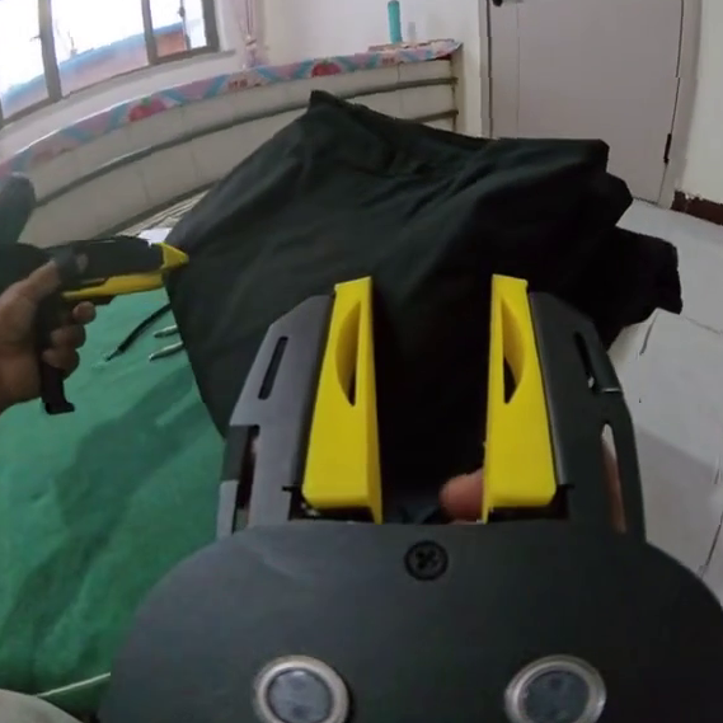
[request] Quick one: the point at 256,51 nearer the lens than the point at 173,126?
[reply] No.
[request] Estimate the camera's range to the point at 541,530. [m]
[reply] 0.05 metres.
[request] Tell me the distance from the viewpoint to the point at 169,69. [m]
[reply] 2.68 metres.
[request] What is the depth value of the point at 205,154 (m)?
[reply] 1.54 metres.
[request] Is the point at 667,85 out past 0.62 metres from the camera?
[reply] Yes.
